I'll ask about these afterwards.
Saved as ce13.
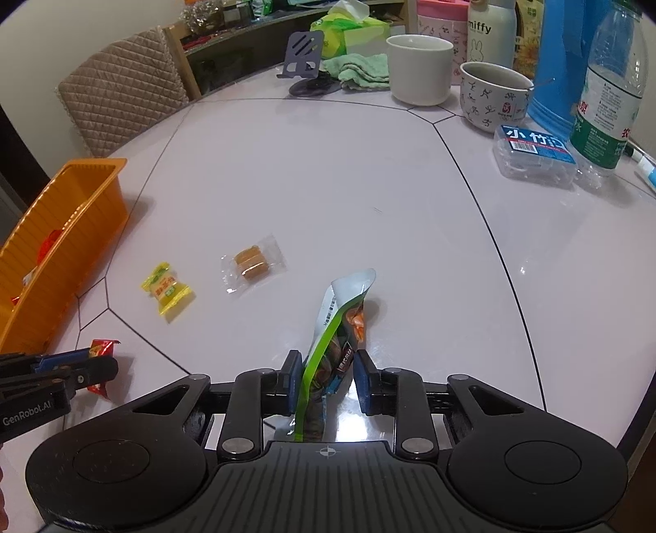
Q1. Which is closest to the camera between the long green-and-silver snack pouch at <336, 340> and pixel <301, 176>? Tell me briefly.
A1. The long green-and-silver snack pouch at <336, 340> is closer.

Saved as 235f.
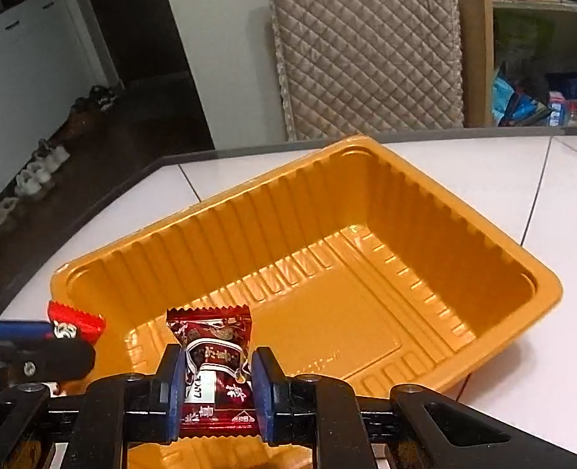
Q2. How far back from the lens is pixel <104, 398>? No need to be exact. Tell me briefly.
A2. That's 79 millimeters.

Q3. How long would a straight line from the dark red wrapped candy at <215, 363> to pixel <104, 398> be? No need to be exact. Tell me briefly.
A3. It's about 54 millimeters.

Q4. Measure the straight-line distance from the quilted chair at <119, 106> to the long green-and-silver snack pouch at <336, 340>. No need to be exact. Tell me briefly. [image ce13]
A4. Somewhere around 1154 millimeters.

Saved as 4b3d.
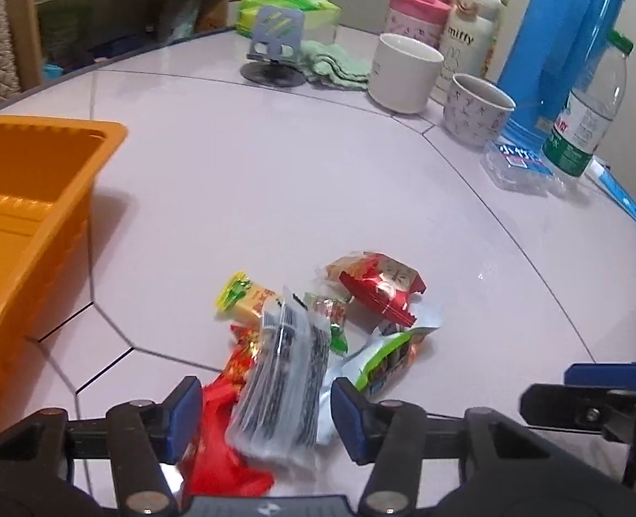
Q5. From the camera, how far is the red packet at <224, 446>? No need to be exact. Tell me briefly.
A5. That's 169 millimeters.

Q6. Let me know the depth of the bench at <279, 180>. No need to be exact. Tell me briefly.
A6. Estimated at 351 millimeters.

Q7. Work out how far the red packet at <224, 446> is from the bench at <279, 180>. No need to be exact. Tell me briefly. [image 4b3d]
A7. Around 239 millimeters.

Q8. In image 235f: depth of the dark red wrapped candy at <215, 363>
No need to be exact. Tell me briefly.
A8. 131 millimeters from the camera.

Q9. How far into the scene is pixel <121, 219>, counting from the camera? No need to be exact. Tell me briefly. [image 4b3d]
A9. Roughly 284 millimeters from the viewpoint.

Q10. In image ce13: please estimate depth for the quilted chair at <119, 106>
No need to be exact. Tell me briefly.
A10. The quilted chair at <119, 106> sits about 750 millimeters away.

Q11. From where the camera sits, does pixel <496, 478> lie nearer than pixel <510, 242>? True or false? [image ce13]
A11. true

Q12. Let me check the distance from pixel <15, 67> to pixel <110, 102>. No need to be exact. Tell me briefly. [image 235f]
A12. Close to 772 millimeters.

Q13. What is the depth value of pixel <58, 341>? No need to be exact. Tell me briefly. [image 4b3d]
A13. Around 208 millimeters.

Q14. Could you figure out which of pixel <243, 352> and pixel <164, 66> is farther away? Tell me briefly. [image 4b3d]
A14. Pixel <164, 66> is deeper.

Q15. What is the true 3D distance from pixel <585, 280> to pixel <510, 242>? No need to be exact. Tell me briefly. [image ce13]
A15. That's roughly 76 millimeters.

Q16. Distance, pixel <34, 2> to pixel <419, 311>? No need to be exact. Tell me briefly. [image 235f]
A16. Just about 2799 millimeters.

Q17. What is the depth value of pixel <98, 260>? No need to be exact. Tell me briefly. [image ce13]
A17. Roughly 276 millimeters.

